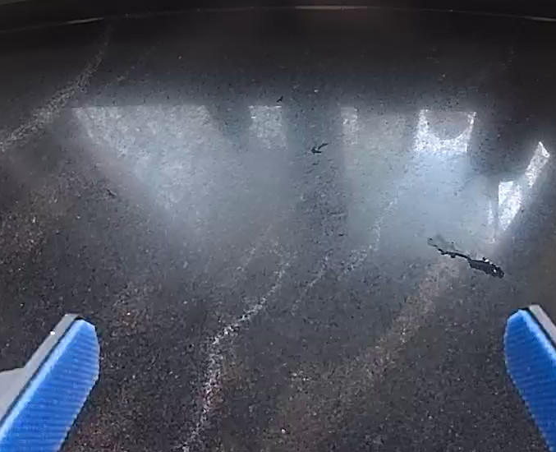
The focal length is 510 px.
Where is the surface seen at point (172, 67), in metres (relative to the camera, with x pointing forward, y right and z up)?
(0.409, -0.092, 0.133)

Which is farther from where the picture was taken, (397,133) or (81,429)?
(397,133)

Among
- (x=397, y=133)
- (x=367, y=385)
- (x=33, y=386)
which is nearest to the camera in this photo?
(x=33, y=386)

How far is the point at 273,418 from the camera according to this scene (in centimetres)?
28.1

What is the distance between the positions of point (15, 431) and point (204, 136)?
0.315 metres

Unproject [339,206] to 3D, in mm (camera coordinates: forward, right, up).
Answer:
(333, 41, 13)

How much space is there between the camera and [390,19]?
39.8cm

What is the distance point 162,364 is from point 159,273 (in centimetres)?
6.2

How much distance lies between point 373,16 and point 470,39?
0.283 ft

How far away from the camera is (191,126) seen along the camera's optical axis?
0.380 meters

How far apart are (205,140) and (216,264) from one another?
10.0 centimetres

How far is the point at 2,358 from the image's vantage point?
1.048 ft

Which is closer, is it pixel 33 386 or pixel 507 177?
pixel 33 386

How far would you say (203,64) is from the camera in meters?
0.405

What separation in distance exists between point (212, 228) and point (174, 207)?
0.112 ft

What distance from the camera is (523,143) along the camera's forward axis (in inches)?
13.03

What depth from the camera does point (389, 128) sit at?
1.155 ft

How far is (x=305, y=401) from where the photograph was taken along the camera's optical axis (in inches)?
11.16

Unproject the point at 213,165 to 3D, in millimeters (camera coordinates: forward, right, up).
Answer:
(361, -47, 43)

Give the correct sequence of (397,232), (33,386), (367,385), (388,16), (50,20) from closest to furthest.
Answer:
(33,386) < (367,385) < (397,232) < (388,16) < (50,20)

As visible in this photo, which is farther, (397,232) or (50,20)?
(50,20)

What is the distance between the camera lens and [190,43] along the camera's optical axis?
41.9 centimetres

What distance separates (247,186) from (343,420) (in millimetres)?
168
